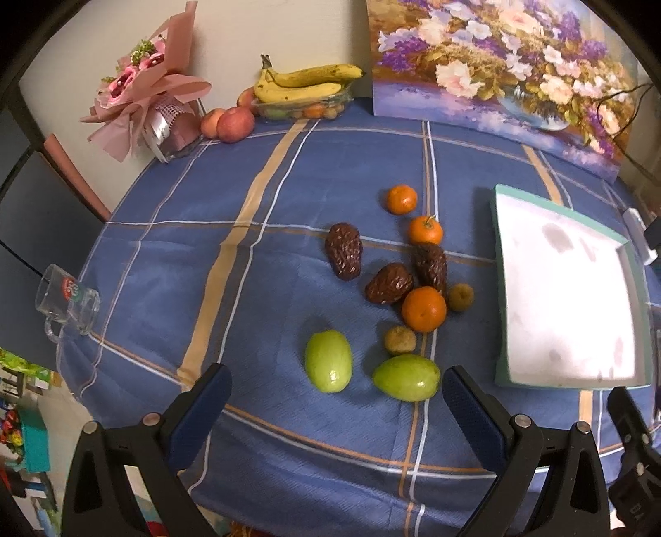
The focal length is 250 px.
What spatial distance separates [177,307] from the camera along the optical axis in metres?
0.254

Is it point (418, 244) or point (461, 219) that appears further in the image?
point (461, 219)

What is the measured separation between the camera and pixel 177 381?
21.6 centimetres

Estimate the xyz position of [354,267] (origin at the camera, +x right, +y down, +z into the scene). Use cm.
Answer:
(1.8, -2.1, 23.2)

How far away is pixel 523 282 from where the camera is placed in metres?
0.213

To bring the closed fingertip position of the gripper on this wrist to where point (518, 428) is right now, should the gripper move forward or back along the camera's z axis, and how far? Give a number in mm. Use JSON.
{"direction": "back", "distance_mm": 75}

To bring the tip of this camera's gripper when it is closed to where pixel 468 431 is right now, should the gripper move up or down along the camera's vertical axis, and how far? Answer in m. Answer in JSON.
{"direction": "down", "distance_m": 0.018}

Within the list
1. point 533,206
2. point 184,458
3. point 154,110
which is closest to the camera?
point 184,458

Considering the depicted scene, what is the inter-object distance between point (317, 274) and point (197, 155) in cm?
39.2

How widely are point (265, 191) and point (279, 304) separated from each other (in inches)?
6.47

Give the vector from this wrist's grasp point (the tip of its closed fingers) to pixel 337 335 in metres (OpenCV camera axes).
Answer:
(0.003, 0.000, 0.065)

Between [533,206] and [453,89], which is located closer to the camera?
[533,206]

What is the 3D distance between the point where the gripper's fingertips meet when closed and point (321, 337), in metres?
0.064

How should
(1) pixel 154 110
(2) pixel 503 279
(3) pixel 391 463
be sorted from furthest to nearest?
(1) pixel 154 110, (2) pixel 503 279, (3) pixel 391 463

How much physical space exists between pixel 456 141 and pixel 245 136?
371 millimetres

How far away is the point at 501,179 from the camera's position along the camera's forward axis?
0.273m

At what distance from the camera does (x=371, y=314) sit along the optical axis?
224 mm

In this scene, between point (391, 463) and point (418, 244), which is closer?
point (391, 463)

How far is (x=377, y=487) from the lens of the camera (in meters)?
0.157

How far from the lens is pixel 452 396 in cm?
9.1

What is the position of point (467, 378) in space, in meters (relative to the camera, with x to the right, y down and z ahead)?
(0.053, 0.035, 0.086)

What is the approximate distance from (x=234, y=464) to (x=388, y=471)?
0.441 feet

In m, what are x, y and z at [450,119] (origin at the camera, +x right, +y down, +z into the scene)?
(0.205, -0.302, 0.336)

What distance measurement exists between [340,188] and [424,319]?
190 mm

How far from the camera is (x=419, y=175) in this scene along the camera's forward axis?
28.9 cm

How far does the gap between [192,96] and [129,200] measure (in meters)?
0.267

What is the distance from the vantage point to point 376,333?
217 mm
